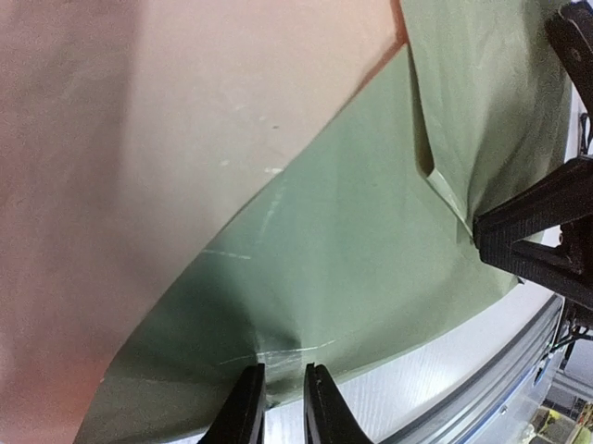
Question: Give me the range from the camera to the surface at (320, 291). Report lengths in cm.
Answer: around 10.2 cm

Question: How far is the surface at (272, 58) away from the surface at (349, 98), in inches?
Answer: around 1.1 in

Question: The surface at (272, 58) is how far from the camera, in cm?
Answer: around 8.0 cm

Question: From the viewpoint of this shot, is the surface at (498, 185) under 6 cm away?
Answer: nope

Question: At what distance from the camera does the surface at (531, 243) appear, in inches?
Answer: around 4.7 in

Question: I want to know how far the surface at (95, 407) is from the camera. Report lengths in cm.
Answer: around 7.1 cm

